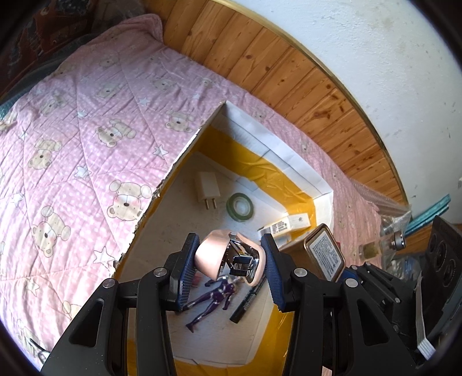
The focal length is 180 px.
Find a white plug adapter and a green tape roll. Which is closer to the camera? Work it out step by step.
White plug adapter: at (208, 189), depth ≈ 25.9 cm
Green tape roll: at (240, 207), depth ≈ 29.2 cm
Comparison: 25.9 < 29.2
Answer: white plug adapter
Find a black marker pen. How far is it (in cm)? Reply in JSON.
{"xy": [250, 301], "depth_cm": 22.4}
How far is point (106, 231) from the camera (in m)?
0.181
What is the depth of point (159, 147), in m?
0.268
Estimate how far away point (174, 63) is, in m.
0.383
